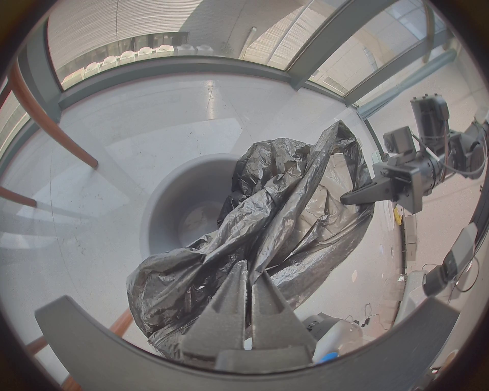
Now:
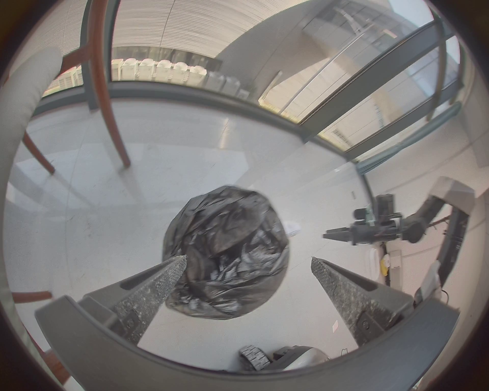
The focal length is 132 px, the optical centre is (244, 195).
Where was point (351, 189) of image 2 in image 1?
[357, 136]
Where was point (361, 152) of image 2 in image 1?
[359, 96]
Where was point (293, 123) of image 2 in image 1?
[279, 69]
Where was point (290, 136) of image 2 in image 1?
[280, 85]
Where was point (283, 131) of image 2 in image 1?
[270, 80]
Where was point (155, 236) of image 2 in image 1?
[143, 234]
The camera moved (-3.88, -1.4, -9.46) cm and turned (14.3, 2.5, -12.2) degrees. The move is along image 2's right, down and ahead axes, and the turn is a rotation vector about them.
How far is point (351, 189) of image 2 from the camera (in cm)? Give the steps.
Same point in image 1: (357, 136)
Lens distortion: too large to triangulate
Depth by eye ≈ 153.2 cm
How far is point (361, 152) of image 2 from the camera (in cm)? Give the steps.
Same point in image 1: (359, 96)
Lens distortion: too large to triangulate
Depth by eye ≈ 168.5 cm
